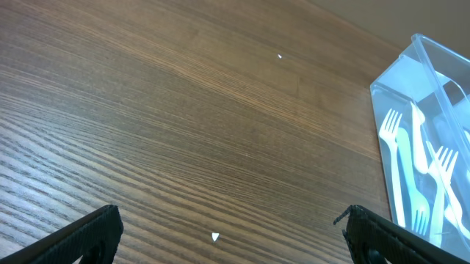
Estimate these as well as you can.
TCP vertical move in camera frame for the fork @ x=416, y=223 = Down
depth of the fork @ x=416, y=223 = 25.3cm
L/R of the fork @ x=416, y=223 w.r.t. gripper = Right
